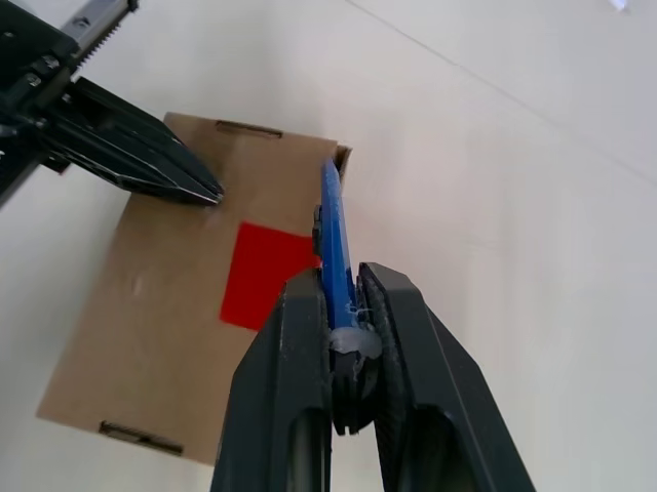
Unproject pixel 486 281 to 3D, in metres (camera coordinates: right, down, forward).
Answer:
(0.092, 0.020, 0.224)

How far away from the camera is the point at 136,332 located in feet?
0.440

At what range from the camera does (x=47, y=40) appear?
141 millimetres

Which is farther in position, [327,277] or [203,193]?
[203,193]

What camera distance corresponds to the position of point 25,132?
14.2cm

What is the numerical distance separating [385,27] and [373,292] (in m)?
0.281

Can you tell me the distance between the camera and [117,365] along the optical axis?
128 mm

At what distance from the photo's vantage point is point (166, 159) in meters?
0.153

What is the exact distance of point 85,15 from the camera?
0.154 meters

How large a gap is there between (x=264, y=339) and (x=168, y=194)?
105 millimetres

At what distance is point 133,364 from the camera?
0.128m

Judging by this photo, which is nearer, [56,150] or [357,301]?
[357,301]

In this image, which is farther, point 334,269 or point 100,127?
point 100,127

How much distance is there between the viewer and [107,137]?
0.151m

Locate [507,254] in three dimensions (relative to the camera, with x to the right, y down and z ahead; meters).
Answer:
(0.107, 0.006, 0.229)

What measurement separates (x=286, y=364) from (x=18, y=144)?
0.472 feet

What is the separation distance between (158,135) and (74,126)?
29 mm

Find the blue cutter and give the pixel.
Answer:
(331, 219)
